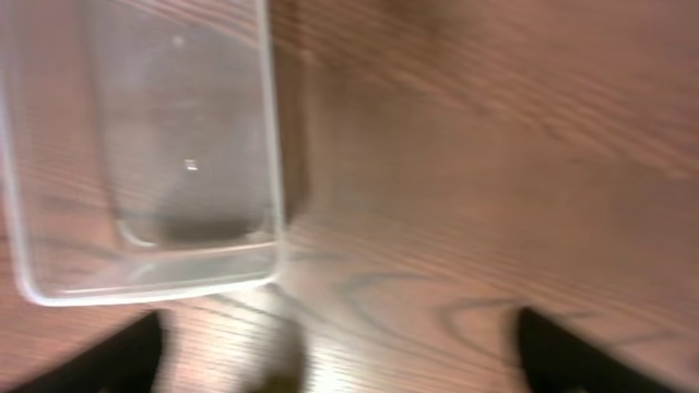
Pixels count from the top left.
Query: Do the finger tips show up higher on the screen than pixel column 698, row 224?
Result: no
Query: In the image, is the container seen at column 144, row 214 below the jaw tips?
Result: no
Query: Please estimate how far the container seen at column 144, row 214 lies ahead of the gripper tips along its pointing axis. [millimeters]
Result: 232 mm
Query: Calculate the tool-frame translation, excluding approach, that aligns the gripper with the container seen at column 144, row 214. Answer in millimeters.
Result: 204 mm left; 96 mm down
